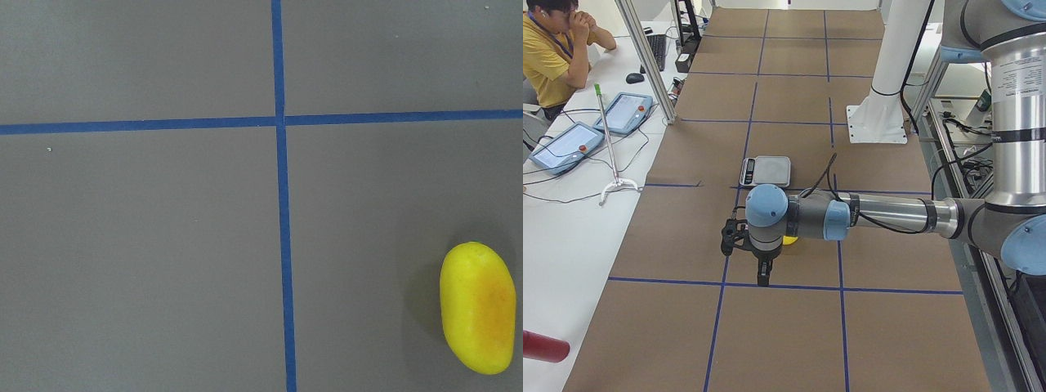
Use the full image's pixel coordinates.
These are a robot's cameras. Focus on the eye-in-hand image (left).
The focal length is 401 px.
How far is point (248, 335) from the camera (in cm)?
38.3
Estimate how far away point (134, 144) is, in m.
0.386
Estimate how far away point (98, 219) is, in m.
0.382
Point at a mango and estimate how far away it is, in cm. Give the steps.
Pixel: (478, 307)
Edge pixels: (477, 242), (477, 372)
Apparent size = 372 - 242 = 130 px
Actual size: about 11.8 cm
Depth = focal length * actual size / apparent size = 401 * 11.8 / 130 = 36.4 cm
